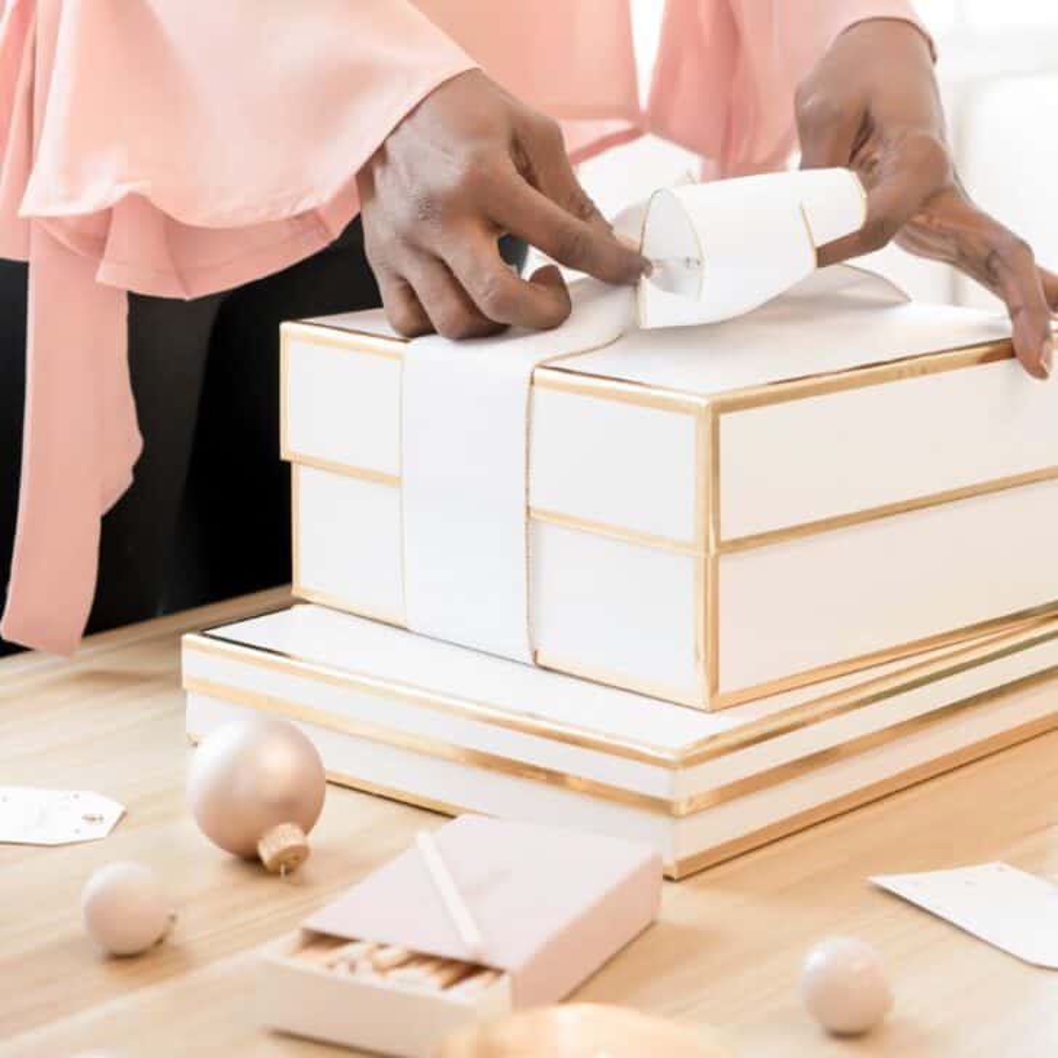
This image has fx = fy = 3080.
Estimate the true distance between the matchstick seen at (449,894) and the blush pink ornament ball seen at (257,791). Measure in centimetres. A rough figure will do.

14 cm.

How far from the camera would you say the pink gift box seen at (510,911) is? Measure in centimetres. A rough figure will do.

103 cm.

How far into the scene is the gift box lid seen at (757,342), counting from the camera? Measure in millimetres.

1228 mm.

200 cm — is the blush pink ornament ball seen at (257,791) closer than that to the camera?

Yep.

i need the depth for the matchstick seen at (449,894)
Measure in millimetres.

1038 mm.

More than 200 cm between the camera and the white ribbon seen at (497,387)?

Nope.

